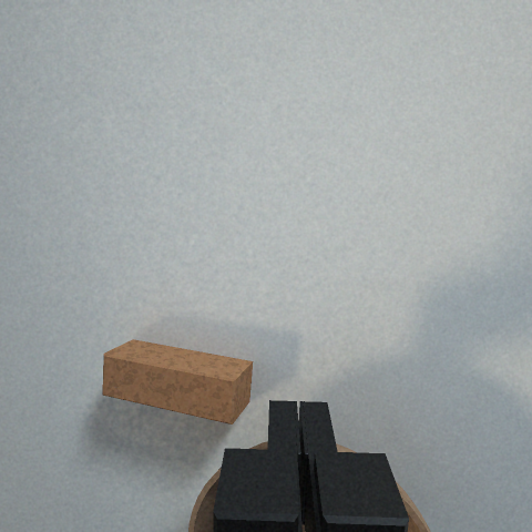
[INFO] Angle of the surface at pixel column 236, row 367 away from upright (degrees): 0°
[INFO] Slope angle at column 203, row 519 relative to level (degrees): 77°
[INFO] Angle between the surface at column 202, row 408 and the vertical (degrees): 90°
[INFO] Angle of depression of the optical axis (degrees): 72°
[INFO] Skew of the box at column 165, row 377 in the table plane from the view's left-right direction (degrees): 5°
